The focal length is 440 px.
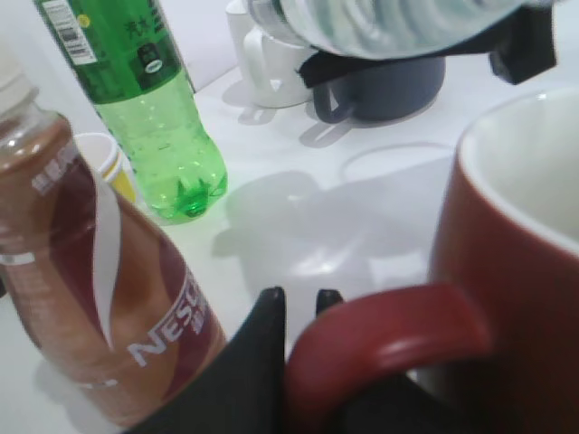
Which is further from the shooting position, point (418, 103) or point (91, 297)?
point (418, 103)

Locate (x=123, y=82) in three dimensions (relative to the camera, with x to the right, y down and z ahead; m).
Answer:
(-0.091, -0.066, 0.246)

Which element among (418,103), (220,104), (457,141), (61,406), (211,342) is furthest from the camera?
(220,104)

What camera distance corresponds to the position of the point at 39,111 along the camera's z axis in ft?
0.41

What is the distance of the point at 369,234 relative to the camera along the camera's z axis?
25.2cm

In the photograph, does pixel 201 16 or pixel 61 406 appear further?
pixel 201 16

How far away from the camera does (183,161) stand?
29.1 centimetres

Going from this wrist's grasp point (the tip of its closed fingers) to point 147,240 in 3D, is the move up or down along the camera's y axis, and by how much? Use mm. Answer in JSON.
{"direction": "up", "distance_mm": 22}

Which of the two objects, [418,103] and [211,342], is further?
[418,103]

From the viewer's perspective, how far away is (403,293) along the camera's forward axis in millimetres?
73

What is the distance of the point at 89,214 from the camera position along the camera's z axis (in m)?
0.13

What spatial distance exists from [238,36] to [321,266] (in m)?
0.24

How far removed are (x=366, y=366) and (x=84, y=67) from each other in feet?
0.77

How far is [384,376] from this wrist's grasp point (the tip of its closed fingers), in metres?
0.06

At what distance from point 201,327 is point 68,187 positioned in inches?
2.86

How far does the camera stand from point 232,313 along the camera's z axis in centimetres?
23.1

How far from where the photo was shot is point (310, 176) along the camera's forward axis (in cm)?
31.2

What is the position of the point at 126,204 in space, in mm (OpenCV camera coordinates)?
(-55, 1, 149)

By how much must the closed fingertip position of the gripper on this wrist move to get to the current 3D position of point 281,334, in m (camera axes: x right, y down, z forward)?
(-0.004, -0.007, -0.025)

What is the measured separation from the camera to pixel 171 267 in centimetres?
15.8

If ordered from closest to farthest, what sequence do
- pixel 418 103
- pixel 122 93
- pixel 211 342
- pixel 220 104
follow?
pixel 211 342 → pixel 122 93 → pixel 418 103 → pixel 220 104

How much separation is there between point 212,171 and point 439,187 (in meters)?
0.15

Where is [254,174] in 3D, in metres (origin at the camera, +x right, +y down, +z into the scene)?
(-0.026, -0.020, 0.332)

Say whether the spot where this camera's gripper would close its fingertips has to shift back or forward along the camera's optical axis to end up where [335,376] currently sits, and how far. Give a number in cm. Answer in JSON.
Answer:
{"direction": "back", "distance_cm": 5.4}

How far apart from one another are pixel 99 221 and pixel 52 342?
0.04 metres

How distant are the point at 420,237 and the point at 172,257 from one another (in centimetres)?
13.9

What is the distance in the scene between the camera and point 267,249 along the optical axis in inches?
10.33
